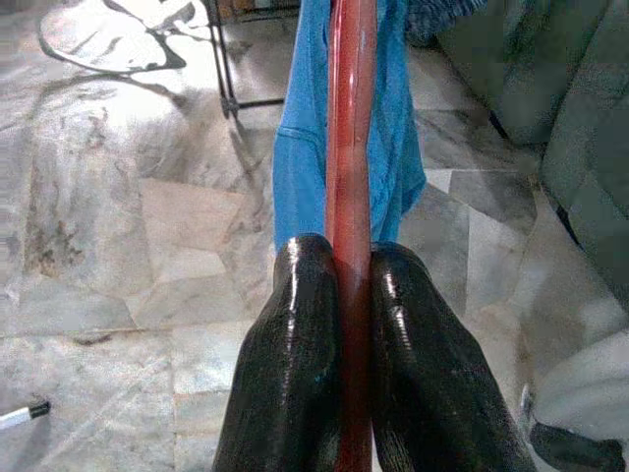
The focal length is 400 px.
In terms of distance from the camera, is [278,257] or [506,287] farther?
[506,287]

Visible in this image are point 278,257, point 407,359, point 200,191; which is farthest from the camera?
point 200,191

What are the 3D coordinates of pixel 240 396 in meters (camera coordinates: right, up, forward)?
(-0.012, -0.025, 0.060)

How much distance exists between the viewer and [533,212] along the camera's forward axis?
1.03 m

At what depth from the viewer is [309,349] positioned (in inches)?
2.40

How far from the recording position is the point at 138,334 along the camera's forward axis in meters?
0.84

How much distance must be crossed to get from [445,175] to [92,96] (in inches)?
48.94

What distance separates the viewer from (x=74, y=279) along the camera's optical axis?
0.93 meters

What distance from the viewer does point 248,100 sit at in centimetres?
138.8

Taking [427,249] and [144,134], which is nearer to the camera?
[427,249]

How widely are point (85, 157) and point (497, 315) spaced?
48.00 inches

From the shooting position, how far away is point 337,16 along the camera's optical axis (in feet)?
0.36

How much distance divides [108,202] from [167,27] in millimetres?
769

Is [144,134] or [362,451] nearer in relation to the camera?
[362,451]

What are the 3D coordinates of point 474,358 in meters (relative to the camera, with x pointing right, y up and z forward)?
(0.025, -0.020, 0.063)

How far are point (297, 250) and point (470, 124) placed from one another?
4.367 ft

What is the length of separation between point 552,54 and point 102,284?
1179 mm

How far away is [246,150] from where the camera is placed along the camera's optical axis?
1206 millimetres

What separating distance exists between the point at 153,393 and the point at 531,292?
0.82 m

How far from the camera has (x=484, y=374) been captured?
6.2cm

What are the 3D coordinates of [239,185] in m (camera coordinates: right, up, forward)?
(-0.223, 0.137, 1.112)

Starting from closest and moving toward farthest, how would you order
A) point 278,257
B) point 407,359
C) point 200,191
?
point 407,359, point 278,257, point 200,191

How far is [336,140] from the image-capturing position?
0.337 ft
